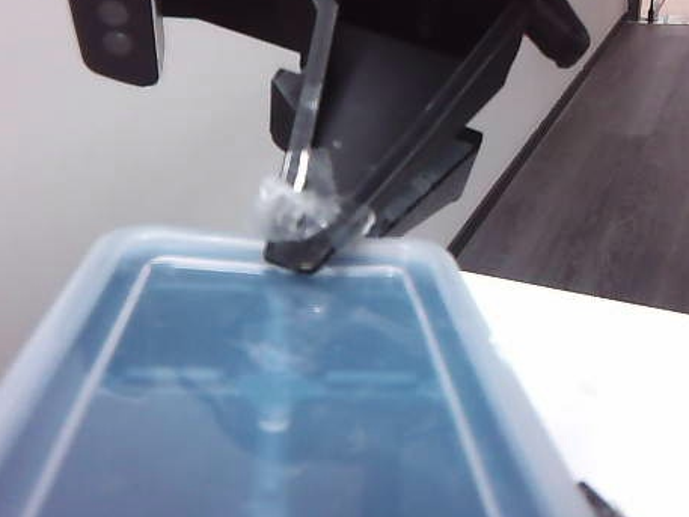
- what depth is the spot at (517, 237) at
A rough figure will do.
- Roughly 183 cm from the viewpoint.
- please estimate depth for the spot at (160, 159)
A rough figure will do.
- Estimated at 82 cm.
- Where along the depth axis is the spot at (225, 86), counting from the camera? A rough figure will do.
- That's 89 cm.
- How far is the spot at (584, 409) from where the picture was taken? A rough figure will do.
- 49 cm from the camera.
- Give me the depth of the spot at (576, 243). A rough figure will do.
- Depth: 176 cm.
